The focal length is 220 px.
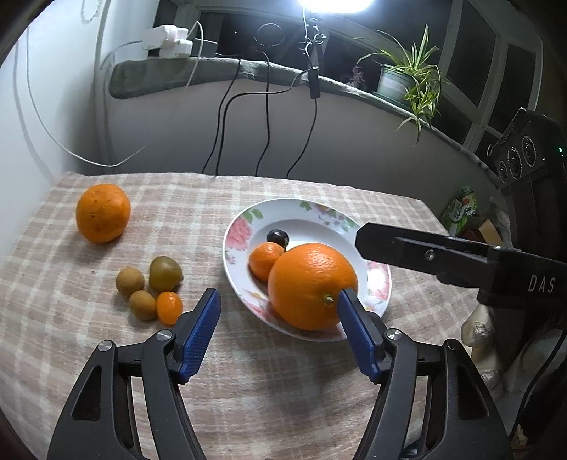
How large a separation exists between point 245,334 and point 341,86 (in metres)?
0.484

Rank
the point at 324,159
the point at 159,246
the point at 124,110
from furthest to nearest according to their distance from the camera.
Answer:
the point at 324,159
the point at 124,110
the point at 159,246

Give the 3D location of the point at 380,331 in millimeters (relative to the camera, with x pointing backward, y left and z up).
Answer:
(-76, -42, -40)

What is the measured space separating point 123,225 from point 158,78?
329 millimetres

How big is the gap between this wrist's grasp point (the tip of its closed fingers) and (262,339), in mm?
66

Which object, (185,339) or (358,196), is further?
(358,196)

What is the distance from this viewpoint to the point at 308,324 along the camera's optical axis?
13.0 centimetres

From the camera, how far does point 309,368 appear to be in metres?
0.155

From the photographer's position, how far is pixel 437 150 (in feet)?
1.681

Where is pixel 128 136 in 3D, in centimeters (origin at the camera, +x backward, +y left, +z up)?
(-37.2, 34.4, 22.3)

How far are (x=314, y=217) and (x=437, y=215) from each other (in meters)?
0.768

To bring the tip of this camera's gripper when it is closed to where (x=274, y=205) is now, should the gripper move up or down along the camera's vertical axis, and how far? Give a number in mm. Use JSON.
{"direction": "up", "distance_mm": 69}

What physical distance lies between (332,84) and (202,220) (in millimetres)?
388

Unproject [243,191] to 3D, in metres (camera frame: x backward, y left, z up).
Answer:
(-0.323, 0.055, 0.065)

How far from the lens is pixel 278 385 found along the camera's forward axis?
139 millimetres

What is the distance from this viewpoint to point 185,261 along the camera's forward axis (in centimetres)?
20.9

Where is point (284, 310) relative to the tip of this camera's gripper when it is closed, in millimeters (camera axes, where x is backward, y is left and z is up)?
(-7, -4, -16)

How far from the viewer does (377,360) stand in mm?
64

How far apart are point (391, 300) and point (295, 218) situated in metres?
0.154

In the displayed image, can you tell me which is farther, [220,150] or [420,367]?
[220,150]

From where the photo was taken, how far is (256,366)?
0.487 ft

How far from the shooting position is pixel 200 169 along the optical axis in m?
0.464

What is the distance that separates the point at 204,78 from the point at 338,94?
28.3cm

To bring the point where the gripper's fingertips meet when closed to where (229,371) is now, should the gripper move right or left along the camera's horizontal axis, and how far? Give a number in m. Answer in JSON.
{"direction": "left", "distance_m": 0.038}

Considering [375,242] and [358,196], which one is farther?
[358,196]

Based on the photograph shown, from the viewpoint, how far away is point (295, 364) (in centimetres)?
15.5

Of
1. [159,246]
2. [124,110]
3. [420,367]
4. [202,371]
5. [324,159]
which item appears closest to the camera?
[420,367]
